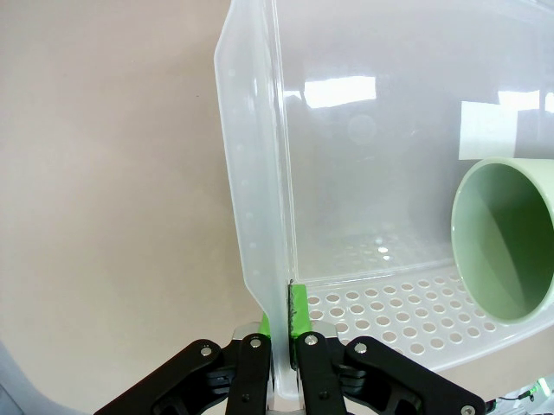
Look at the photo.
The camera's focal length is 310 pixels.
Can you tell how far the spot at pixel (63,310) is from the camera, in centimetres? about 24.6 cm
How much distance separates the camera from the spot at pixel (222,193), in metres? about 0.195 m
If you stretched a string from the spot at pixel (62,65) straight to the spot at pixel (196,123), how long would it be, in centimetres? about 11.3 cm
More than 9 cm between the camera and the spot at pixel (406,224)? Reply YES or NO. YES
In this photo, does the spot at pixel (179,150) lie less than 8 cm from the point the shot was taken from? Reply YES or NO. NO
